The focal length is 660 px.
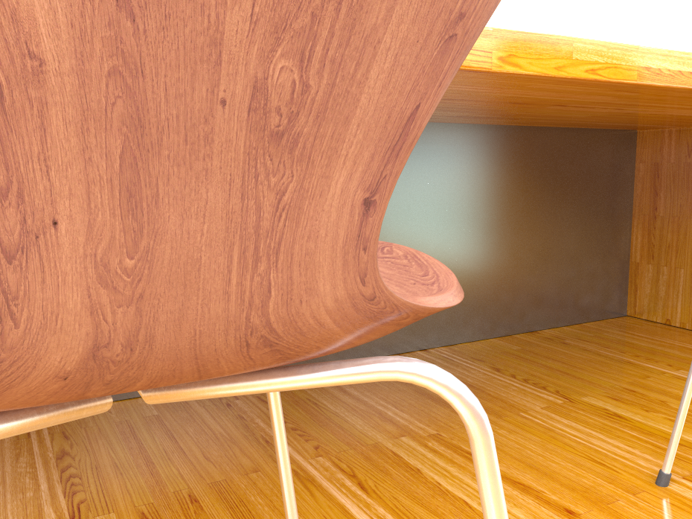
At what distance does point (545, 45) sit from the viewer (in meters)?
0.77

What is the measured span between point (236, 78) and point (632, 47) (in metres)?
0.76

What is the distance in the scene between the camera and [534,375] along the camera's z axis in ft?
4.72

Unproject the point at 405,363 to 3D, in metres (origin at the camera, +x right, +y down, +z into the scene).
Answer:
(0.03, 0.05, 0.31)

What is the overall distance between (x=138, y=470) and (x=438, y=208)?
0.93 m

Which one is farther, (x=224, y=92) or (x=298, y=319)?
(x=298, y=319)

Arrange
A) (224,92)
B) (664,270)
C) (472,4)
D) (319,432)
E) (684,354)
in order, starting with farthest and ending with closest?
(664,270)
(684,354)
(319,432)
(472,4)
(224,92)

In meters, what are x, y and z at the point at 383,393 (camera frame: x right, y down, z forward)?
(0.08, 0.27, 1.33)

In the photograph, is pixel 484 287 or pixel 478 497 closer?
pixel 478 497

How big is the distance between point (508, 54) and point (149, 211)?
0.61m

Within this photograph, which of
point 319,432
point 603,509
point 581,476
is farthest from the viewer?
point 319,432

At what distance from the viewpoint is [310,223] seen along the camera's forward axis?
10.2 inches

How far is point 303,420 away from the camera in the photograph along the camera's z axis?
1.19 meters

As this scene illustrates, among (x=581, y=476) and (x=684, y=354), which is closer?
(x=581, y=476)

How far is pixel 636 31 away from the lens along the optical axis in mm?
9798

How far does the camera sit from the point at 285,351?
0.93 ft

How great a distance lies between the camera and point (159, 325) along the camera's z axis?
24 cm

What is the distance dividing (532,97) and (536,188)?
2.56ft

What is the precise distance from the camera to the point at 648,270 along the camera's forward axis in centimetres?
192

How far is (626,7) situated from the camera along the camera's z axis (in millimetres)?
9587

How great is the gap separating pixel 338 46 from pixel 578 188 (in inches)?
67.9

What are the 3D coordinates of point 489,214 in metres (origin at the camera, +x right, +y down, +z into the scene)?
(0.37, -0.11, 1.69)

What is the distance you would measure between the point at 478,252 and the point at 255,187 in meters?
1.50
